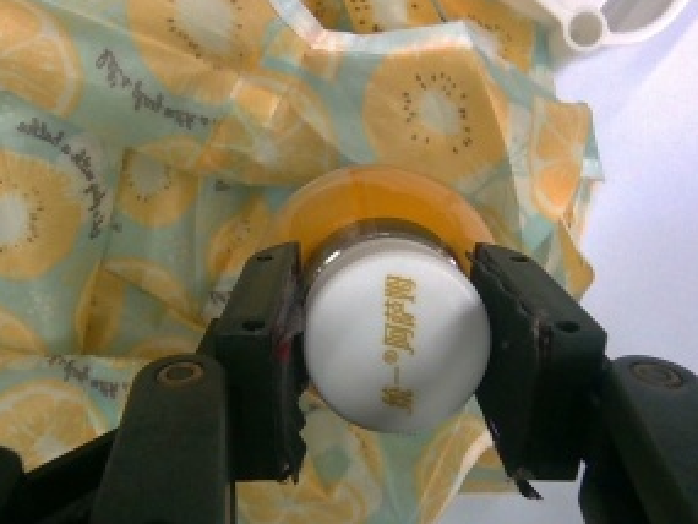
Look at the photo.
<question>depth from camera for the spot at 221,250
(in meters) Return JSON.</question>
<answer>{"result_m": 0.241}</answer>
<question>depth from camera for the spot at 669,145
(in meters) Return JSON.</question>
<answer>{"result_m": 0.245}</answer>
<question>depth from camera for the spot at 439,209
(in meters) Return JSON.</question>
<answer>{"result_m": 0.119}</answer>
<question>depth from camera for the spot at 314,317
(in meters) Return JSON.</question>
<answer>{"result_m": 0.087}</answer>
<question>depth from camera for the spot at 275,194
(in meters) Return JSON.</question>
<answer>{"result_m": 0.234}</answer>
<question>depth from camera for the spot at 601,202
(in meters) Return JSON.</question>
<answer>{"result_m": 0.248}</answer>
